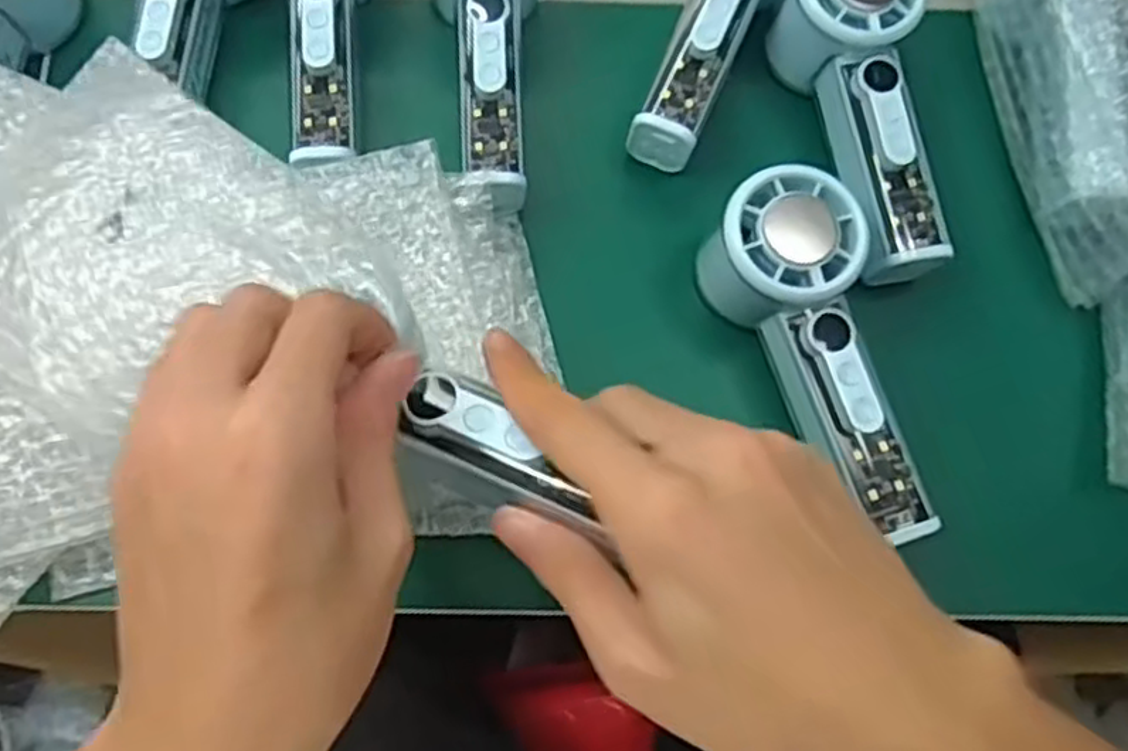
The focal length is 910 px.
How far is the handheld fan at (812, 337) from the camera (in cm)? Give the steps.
Edge pixels: (798, 163), (889, 542)
Actual span ≈ 16.4 cm
Span in pixels = √((889 − 798)² + (542 − 163)²) = 390 px
Depth = focal length × actual span ÷ span in pixels = 910 × 16.4 ÷ 390 = 38.3 cm
